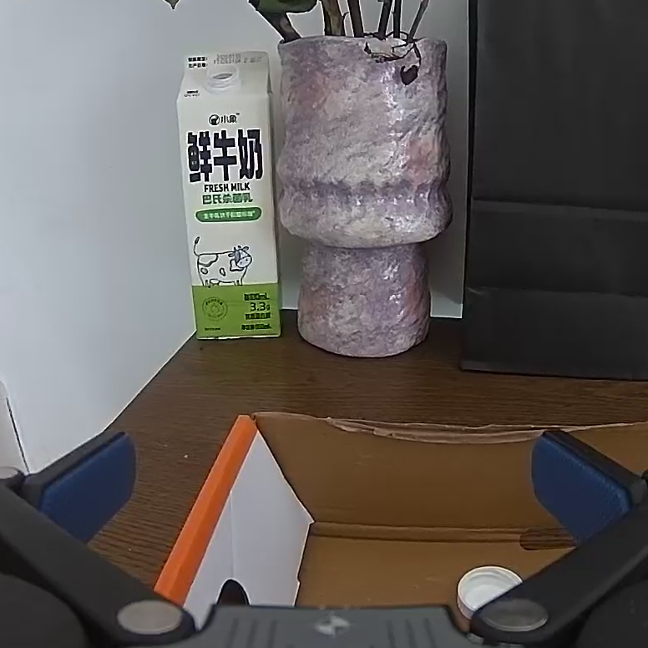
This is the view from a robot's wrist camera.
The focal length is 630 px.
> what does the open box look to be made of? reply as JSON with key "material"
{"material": "cardboard"}
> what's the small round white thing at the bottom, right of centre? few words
a white plastic bottle cap
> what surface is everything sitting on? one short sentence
Everything is sitting on a dark brown wood-grain tabletop.
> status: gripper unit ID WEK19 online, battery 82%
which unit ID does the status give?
WEK19
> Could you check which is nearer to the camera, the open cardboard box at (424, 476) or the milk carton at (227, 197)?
open cardboard box
